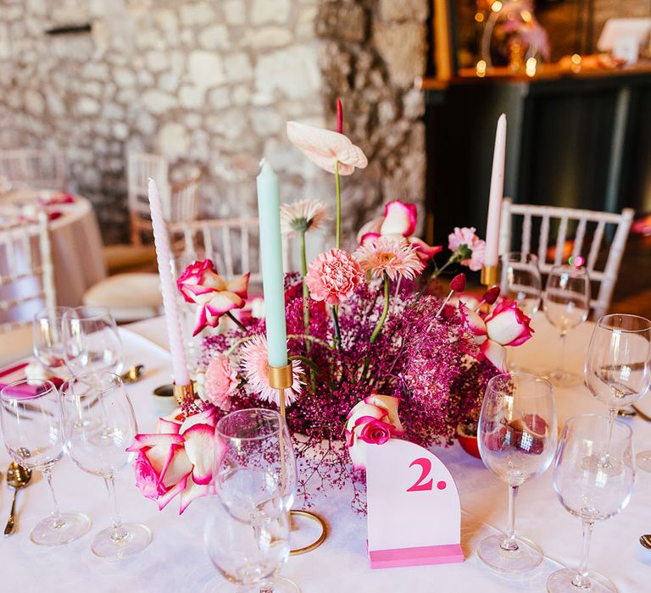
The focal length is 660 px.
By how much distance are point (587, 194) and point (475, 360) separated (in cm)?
431

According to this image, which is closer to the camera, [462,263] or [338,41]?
[462,263]

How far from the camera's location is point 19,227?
2404 mm

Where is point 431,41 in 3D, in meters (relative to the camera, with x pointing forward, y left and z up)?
(3.59, -0.57, 1.39)

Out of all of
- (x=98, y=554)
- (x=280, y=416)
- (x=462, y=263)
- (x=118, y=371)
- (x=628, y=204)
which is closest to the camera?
(x=280, y=416)

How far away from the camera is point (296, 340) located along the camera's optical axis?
3.14 ft

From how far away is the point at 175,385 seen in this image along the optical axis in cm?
93

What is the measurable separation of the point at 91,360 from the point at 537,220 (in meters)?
3.58

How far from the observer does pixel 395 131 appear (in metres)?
3.52

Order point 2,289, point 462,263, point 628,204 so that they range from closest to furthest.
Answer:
point 462,263
point 2,289
point 628,204

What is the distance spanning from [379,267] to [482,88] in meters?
3.19

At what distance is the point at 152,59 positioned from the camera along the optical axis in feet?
13.1

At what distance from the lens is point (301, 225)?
37.6 inches

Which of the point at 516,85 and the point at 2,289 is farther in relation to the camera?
the point at 516,85

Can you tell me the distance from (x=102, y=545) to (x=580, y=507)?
62 centimetres

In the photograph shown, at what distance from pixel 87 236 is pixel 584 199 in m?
3.57

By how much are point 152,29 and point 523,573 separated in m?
3.83

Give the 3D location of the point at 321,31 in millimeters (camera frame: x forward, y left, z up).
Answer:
(3115, 18, 1252)

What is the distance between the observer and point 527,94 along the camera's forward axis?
3725 millimetres

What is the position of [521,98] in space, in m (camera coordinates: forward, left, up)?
(3.74, -1.11, 1.12)

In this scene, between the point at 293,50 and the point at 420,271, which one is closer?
the point at 420,271

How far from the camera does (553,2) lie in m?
5.73

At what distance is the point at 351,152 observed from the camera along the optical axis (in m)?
0.88
